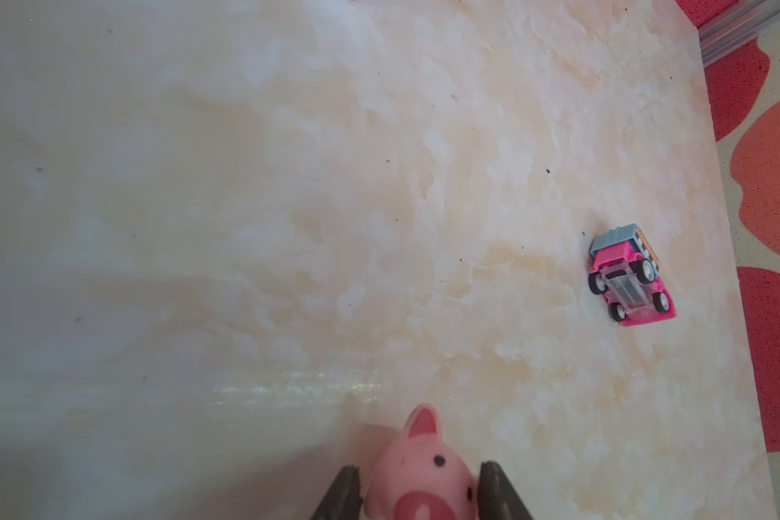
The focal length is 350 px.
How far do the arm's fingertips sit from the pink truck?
About 16.2 centimetres.

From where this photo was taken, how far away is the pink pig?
About 8.7 centimetres.

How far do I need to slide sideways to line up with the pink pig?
0.2 centimetres right.

